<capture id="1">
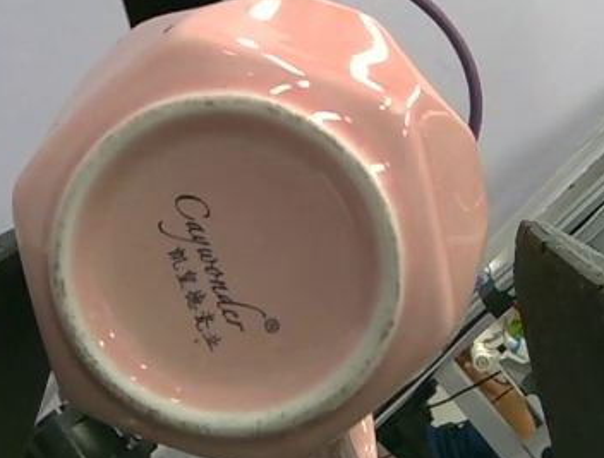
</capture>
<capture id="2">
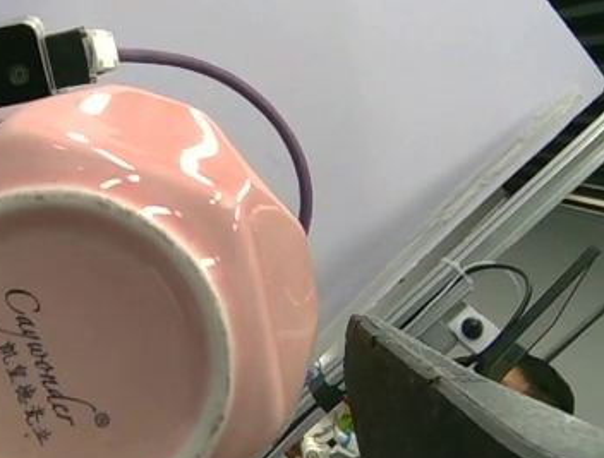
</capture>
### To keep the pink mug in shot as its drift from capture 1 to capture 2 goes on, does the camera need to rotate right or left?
Left

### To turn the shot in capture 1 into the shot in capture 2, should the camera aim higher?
Yes

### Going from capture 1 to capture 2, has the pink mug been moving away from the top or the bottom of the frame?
The top

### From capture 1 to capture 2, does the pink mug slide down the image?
Yes

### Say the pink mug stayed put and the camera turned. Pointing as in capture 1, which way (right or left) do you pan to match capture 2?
Right

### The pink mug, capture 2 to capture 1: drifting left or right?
Right

